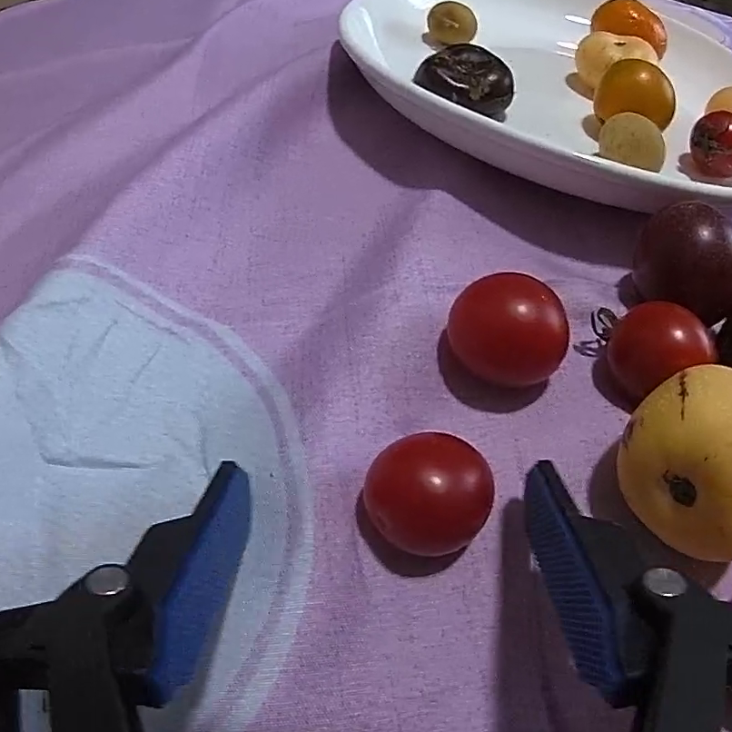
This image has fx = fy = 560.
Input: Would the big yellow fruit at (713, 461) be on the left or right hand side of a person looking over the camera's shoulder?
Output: right
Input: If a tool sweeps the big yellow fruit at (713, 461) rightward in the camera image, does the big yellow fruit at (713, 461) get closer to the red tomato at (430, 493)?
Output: no
